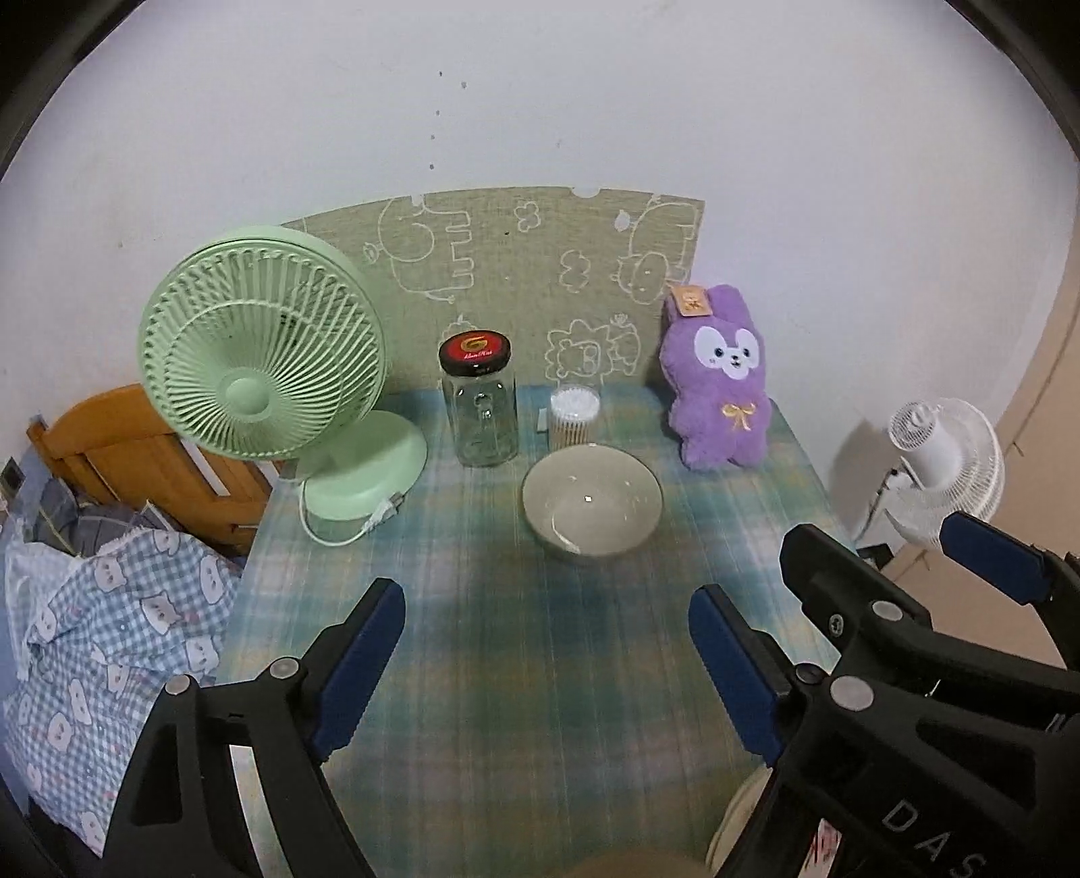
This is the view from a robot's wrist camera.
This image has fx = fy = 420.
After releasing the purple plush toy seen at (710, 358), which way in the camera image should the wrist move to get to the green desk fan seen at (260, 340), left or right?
left
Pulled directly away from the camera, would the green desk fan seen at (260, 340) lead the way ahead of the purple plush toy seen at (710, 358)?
no
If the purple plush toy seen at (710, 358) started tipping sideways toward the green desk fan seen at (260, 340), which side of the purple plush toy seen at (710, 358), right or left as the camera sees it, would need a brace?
left
